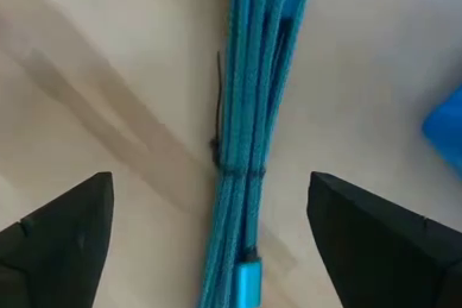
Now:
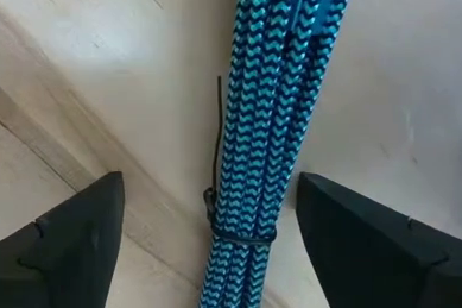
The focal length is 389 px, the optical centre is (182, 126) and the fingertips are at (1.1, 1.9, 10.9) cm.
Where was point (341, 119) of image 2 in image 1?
[308, 81]
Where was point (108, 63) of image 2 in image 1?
[135, 46]
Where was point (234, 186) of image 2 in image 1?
[232, 134]
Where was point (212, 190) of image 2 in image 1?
[215, 140]
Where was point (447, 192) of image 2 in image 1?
[394, 138]
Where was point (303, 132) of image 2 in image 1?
[281, 92]
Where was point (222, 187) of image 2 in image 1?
[223, 136]
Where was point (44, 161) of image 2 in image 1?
[85, 124]
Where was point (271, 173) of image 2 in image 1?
[257, 118]
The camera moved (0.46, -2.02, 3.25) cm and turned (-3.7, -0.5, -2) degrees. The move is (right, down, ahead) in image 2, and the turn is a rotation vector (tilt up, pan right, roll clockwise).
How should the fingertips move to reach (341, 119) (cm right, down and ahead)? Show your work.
In image 1: (308, 81)
Lens distortion: small
Corrected for the turn = (308, 81) rotated by (3.7, 0.5, 2) degrees = (315, 60)
Shift in y = 60 − 119 = -59 px
Pixels from centre = 60 − 126 = -66 px
Depth = (focal length × move down − pixels from centre × move ahead) / shift = (389 × (-2.02) − (-66) × 3.25) / (-59) = (-785.78 − (-214.5)) / (-59) = -571.28 / (-59) = 9.7 cm
Right of the camera = (x − centre x) × depth / focal length = (341 − 182) × 9.7 / 389 = 4.0 cm
Down from the camera = (y − centre y) × depth / focal length = (119 − 126) × 9.7 / 389 = -0.2 cm
Offset = (right, down, depth) − fingertips = (4.0, -0.2, 9.7) − (1.1, 1.9, 10.9) = (2.9, -2.1, -1.2) cm
Between the fingers? no
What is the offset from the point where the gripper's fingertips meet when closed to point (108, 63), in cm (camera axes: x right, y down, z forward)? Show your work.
In image 1: (135, 46)
Lens distortion: small
Corrected for the turn = (135, 46) rotated by (3.7, 0.5, 2) degrees = (141, 18)
Shift in y = 18 − 63 = -45 px
Pixels from centre = 18 − 126 = -108 px
Depth = (focal length × move down − pixels from centre × move ahead) / shift = (389 × (-2.02) − (-108) × 3.25) / (-45) = (-785.78 − (-351)) / (-45) = -434.78 / (-45) = 9.7 cm
Right of the camera = (x − centre x) × depth / focal length = (108 − 182) × 9.7 / 389 = -1.8 cm
Down from the camera = (y − centre y) × depth / focal length = (63 − 126) × 9.7 / 389 = -1.6 cm
Offset = (right, down, depth) − fingertips = (-1.8, -1.6, 9.7) − (1.1, 1.9, 10.9) = (-2.9, -3.5, -1.2) cm
Between the fingers? no
